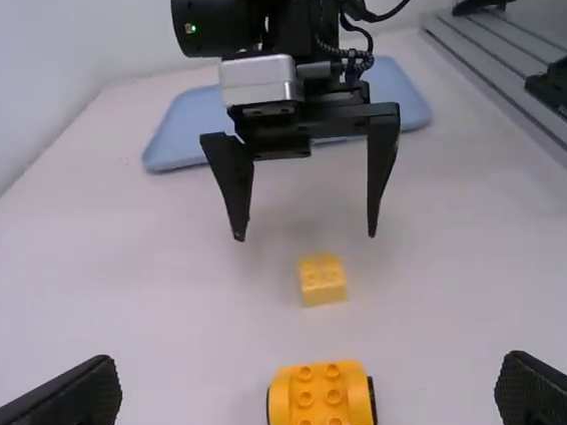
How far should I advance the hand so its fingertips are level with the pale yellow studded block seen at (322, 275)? approx. 18.3 cm
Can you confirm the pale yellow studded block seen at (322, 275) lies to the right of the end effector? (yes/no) yes
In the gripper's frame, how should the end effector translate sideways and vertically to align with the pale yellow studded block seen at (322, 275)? right: 1.1 cm; down: 8.7 cm
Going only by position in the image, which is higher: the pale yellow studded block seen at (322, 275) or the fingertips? the pale yellow studded block seen at (322, 275)
